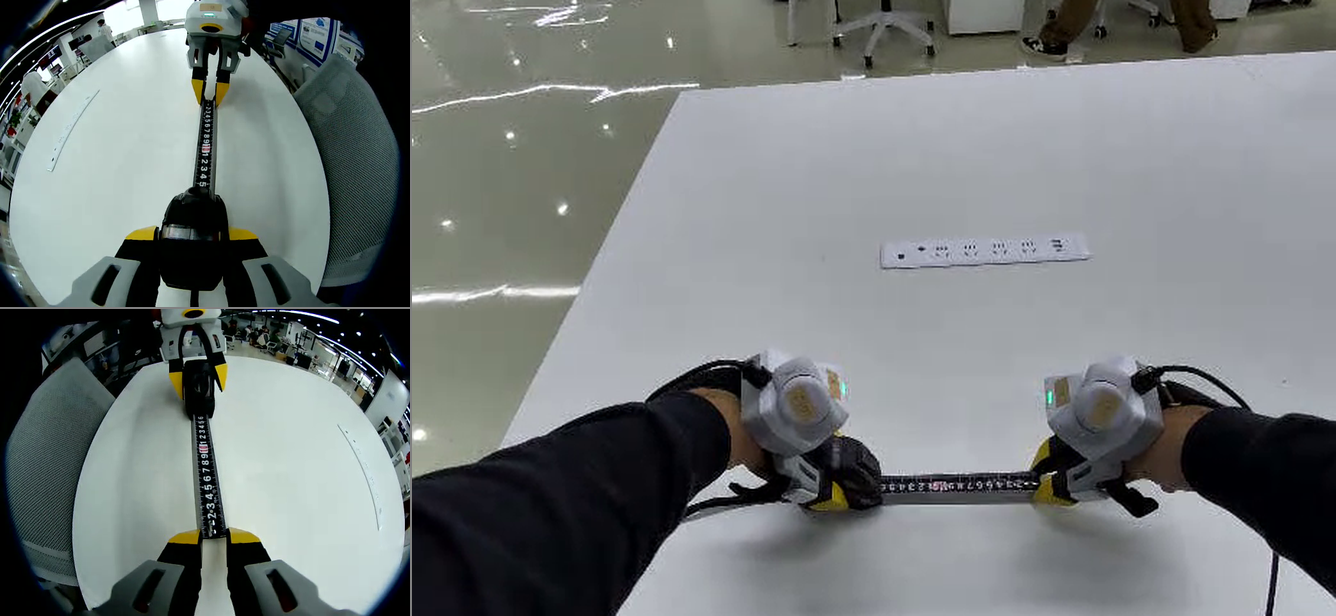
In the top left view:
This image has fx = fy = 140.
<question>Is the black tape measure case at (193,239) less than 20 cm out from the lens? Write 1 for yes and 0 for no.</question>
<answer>1</answer>
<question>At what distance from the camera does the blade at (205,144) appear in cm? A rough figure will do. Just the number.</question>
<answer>19</answer>
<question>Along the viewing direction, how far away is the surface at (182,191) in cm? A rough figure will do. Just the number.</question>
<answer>17</answer>
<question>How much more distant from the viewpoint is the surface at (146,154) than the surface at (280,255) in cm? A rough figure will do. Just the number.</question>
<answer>7</answer>
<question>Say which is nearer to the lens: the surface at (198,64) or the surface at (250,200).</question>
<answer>surface at (250,200)</answer>
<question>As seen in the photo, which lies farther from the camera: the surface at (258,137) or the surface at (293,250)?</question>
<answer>surface at (258,137)</answer>
